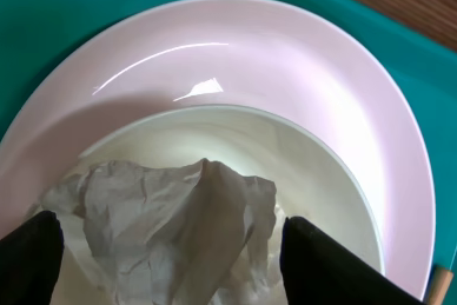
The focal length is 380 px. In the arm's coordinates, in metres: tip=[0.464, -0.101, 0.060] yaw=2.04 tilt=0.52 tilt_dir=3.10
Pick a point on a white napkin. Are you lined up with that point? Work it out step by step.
White napkin: at (167, 229)
Spot straight below the gripper: (168, 231)
Gap right in the image: about 0.000 m
Gap up in the image: about 0.001 m
Image right, in the arm's axes = (cos(yaw), sin(yaw)) = (cos(2.04), sin(2.04)) = (-0.452, 0.892)
Image up, in the arm's axes = (-sin(yaw), cos(yaw)) = (-0.892, -0.452)
Move = gap right * image right + gap up * image up = 0.000 * (-0.452, 0.892) + 0.001 * (-0.892, -0.452) = (-0.001, 0.000) m
Goal = tip + move = (0.464, -0.101) + (-0.001, 0.000) = (0.463, -0.101) m
Distance to move = sqrt((-0.001)^2 + 0.000^2) = 0.001 m
Lined up (within 0.02 m)? 0.001 < 0.02, so yes
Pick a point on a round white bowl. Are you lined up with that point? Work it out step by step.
Round white bowl: at (238, 136)
Spot straight below the gripper: (168, 231)
Gap right in the image: about 0.041 m
Gap up in the image: about 0.019 m
Image right, in the arm's axes = (cos(yaw), sin(yaw)) = (cos(2.04), sin(2.04)) = (-0.452, 0.892)
Image up, in the arm's axes = (-sin(yaw), cos(yaw)) = (-0.892, -0.452)
Move = gap right * image right + gap up * image up = 0.041 * (-0.452, 0.892) + 0.019 * (-0.892, -0.452) = (-0.035, 0.028) m
Goal = tip + move = (0.464, -0.101) + (-0.035, 0.028) = (0.429, -0.073) m
Distance to move = sqrt((-0.035)^2 + 0.028^2) = 0.045 m
Lined up (within 0.02 m)? 0.045 >= 0.02, so no
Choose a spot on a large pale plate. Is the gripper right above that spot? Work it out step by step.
Large pale plate: at (231, 48)
Spot straight below the gripper: (168, 231)
Gap right in the image: about 0.037 m
Gap up in the image: about 0.052 m
Image right, in the arm's axes = (cos(yaw), sin(yaw)) = (cos(2.04), sin(2.04)) = (-0.452, 0.892)
Image up, in the arm's axes = (-sin(yaw), cos(yaw)) = (-0.892, -0.452)
Move = gap right * image right + gap up * image up = 0.037 * (-0.452, 0.892) + 0.052 * (-0.892, -0.452) = (-0.063, 0.009) m
Goal = tip + move = (0.464, -0.101) + (-0.063, 0.009) = (0.401, -0.092) m
Distance to move = sqrt((-0.063)^2 + 0.009^2) = 0.064 m
Lined up (within 0.02 m)? 0.064 >= 0.02, so no
